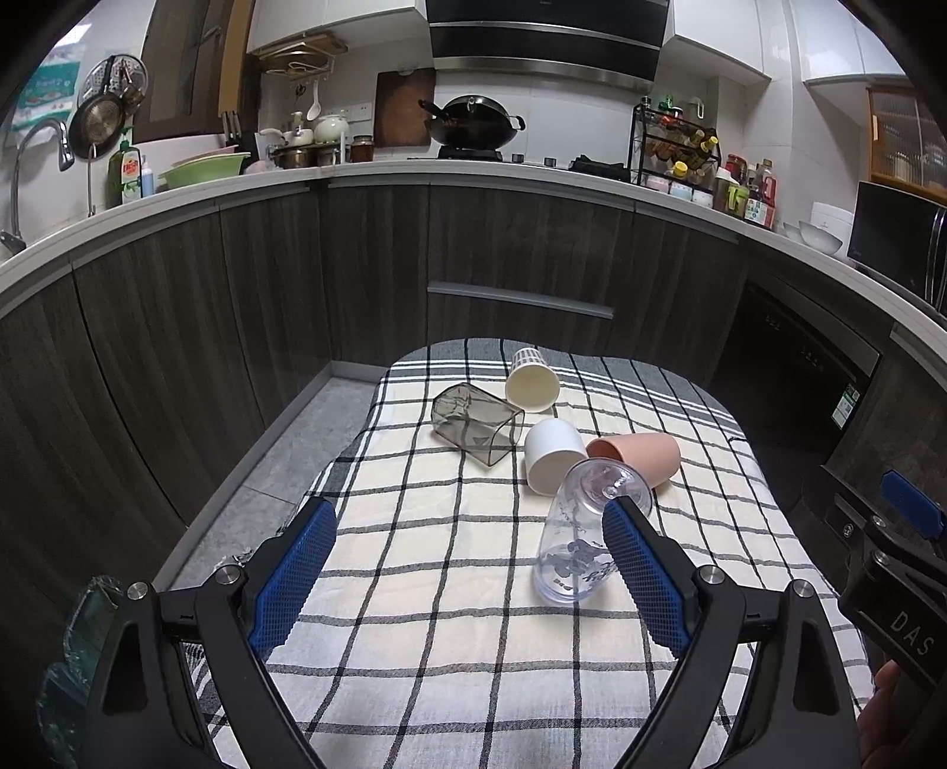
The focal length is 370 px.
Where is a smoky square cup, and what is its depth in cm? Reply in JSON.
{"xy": [477, 422], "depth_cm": 39.4}
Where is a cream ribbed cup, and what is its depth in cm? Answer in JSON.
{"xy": [531, 381], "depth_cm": 48.6}
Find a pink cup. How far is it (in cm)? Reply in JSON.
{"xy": [638, 455], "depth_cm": 34.7}
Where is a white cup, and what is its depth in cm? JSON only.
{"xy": [553, 455], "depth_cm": 35.1}
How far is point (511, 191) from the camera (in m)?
0.907
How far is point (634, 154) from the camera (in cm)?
114.7
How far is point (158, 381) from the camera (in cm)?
55.7
